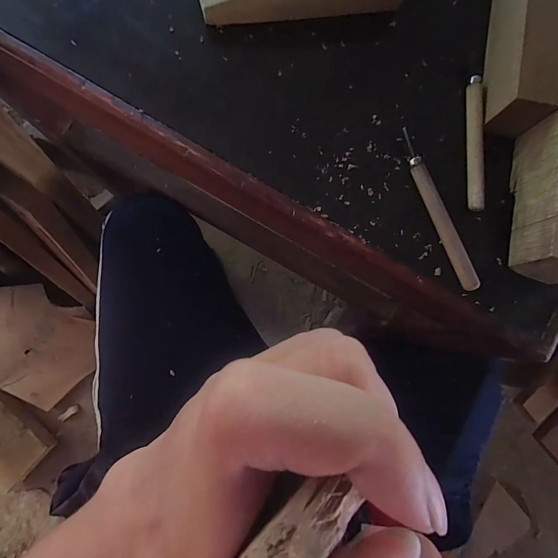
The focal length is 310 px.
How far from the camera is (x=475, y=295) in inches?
9.44

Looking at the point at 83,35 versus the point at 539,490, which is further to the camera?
the point at 539,490

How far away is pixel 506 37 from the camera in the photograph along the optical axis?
9.37 inches

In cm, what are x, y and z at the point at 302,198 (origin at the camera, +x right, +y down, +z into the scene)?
(1.8, -6.2, 24.0)

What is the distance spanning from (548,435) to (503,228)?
45.2cm

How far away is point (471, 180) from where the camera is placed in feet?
0.798

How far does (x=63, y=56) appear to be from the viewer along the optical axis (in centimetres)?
23.9

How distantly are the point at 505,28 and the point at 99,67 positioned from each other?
0.313 meters

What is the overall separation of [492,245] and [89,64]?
0.342 metres

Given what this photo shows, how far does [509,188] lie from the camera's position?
24.9 centimetres

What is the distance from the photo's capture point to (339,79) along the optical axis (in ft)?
0.824

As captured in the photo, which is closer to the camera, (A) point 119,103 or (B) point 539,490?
(A) point 119,103

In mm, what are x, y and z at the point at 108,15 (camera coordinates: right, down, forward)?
(-133, -206, 246)

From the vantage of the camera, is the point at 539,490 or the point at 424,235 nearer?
the point at 424,235

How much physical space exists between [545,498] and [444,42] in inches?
52.85

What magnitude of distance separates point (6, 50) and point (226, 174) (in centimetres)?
18.6

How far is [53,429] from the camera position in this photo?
89.2 centimetres

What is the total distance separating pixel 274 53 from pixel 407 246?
0.606 ft

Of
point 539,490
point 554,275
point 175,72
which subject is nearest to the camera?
point 554,275

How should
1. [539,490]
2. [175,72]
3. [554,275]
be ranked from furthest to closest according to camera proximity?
[539,490]
[175,72]
[554,275]

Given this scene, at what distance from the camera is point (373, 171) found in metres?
0.246

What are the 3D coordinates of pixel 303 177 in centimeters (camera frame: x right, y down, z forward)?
(1.9, -7.8, 24.2)

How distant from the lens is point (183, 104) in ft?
0.794
